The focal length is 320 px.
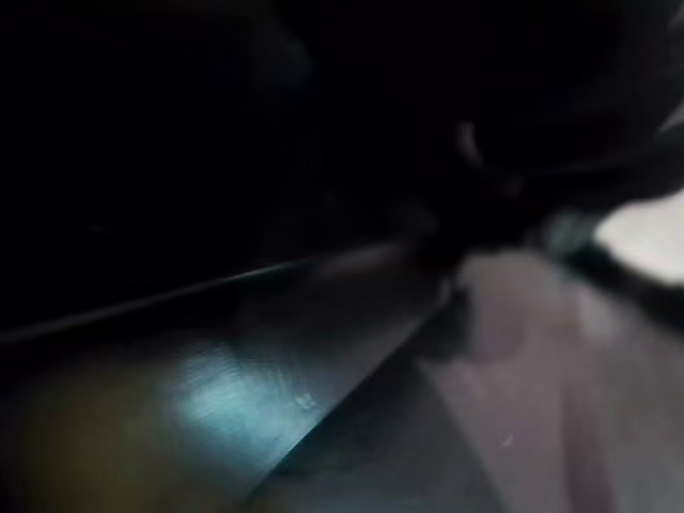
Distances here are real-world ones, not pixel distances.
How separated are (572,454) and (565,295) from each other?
0.054 m

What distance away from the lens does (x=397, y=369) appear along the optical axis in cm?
8.7

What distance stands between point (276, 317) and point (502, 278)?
7.7 centimetres

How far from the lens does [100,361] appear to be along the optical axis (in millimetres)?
61

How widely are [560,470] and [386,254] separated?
7.1 cm

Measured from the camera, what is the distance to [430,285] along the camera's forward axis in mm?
98

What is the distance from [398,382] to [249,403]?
0.038 m

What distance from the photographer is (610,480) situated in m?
0.083

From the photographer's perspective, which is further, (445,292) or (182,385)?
(445,292)

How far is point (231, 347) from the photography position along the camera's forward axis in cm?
7.1

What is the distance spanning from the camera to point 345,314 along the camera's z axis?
0.275 ft

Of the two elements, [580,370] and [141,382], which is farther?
[580,370]

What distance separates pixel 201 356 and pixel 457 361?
6.7 centimetres

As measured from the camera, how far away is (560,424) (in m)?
0.089

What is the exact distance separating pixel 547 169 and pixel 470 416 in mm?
64

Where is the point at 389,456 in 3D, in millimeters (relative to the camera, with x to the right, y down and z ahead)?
(8, 42, 73)

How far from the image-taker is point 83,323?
0.063 meters

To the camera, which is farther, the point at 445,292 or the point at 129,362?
the point at 445,292

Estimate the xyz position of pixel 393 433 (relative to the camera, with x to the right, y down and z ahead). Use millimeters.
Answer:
(10, 39, 76)

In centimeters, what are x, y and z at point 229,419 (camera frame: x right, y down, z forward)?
(-2.4, 2.9, 6.2)

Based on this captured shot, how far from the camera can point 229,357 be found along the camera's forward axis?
7.0cm
